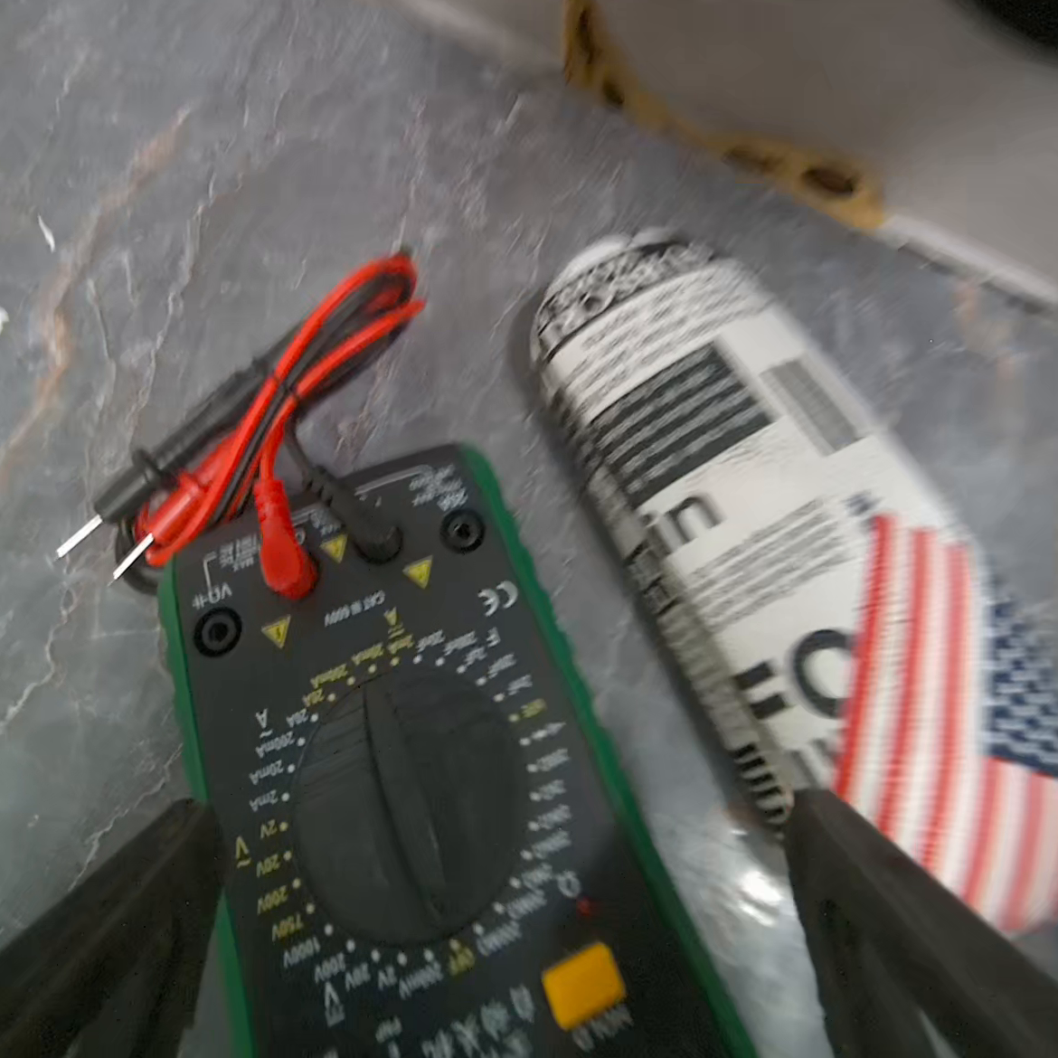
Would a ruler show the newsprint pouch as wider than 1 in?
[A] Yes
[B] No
[A]
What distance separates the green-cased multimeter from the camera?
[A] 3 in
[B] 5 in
[B]
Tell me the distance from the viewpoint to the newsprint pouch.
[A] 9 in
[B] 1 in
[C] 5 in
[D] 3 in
[C]
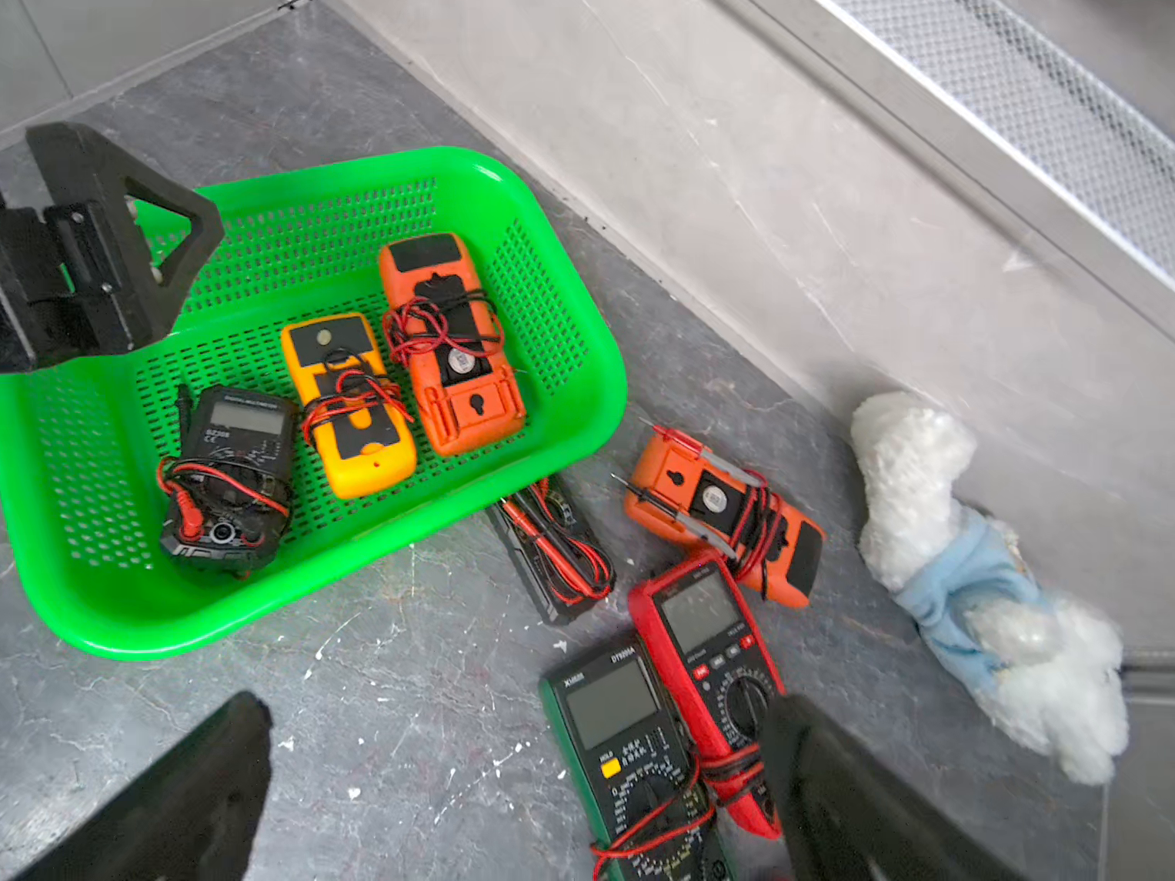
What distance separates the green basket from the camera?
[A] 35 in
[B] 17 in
[B]
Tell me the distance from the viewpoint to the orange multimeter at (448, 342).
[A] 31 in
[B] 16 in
[B]
